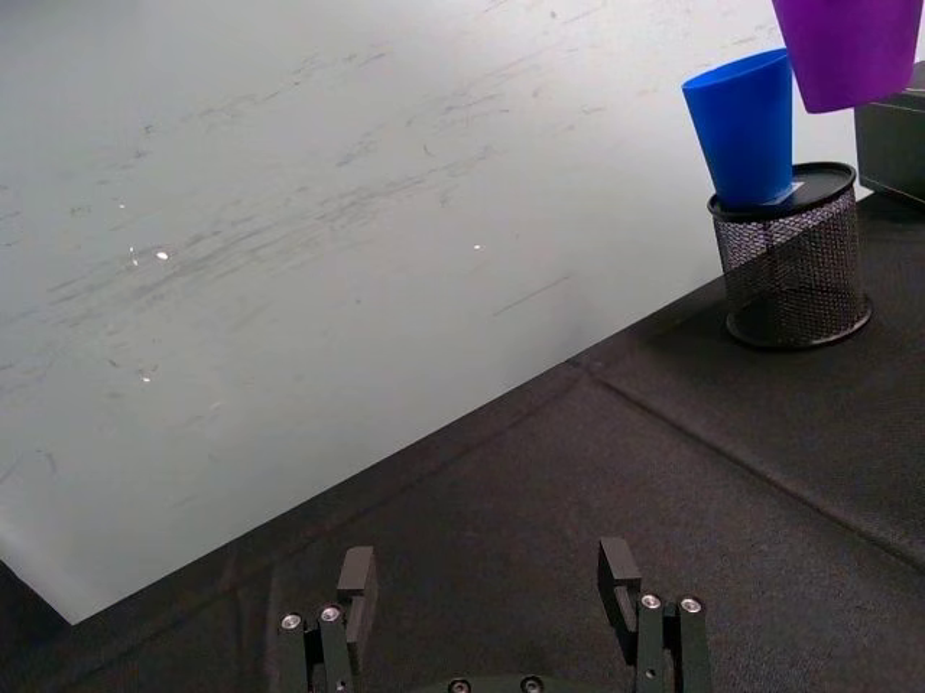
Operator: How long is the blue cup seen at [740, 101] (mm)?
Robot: 94 millimetres
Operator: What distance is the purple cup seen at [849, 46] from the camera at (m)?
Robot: 0.267 metres
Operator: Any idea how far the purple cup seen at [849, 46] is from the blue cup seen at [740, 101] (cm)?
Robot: 6.6 centimetres
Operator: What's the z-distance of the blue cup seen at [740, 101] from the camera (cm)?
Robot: 33.0 centimetres
